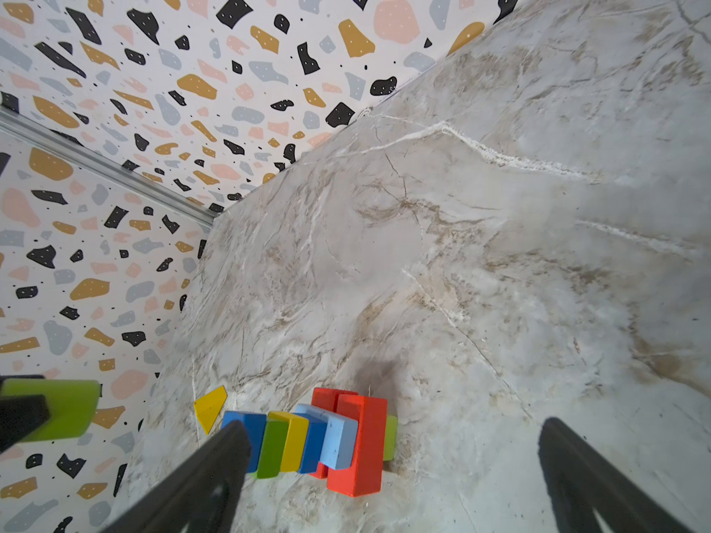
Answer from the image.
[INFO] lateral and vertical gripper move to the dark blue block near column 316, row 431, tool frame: Left by 5cm, down by 11cm
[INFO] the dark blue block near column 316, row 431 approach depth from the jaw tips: 8cm
